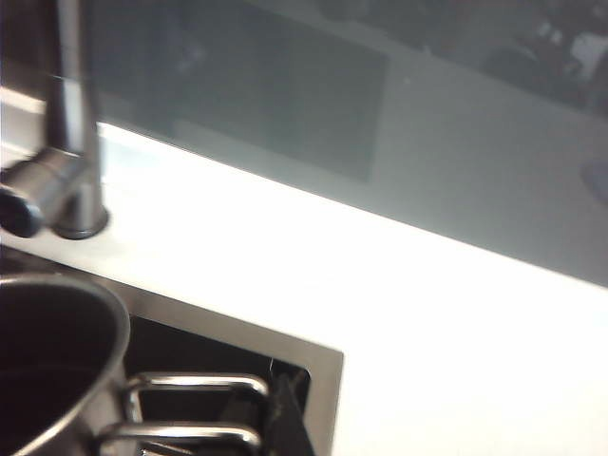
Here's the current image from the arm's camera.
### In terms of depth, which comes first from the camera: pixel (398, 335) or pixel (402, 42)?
Pixel (402, 42)

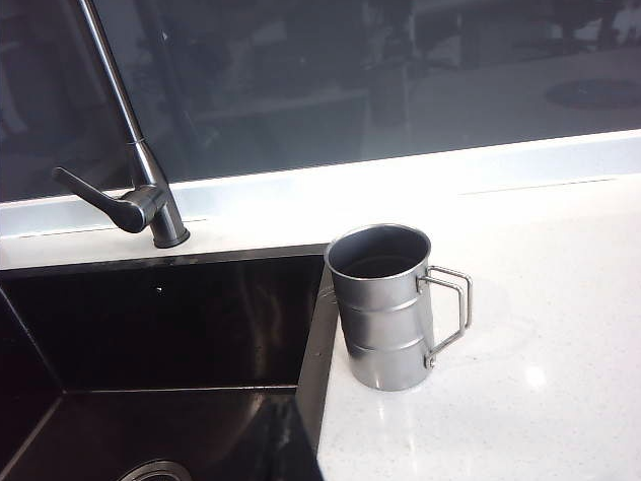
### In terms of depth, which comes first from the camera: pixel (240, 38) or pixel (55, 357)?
Pixel (240, 38)

